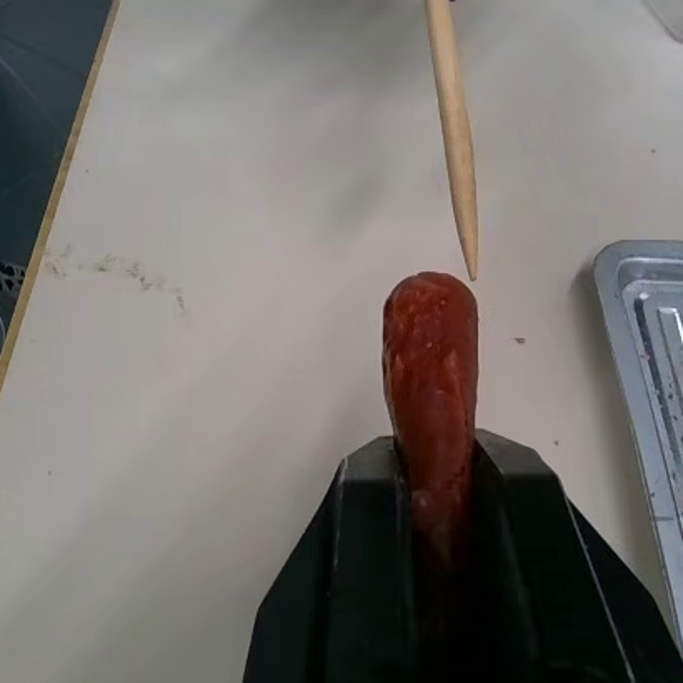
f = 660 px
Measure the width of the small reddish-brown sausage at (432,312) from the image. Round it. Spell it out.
one centimetre
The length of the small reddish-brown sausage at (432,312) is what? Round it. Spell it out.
four centimetres
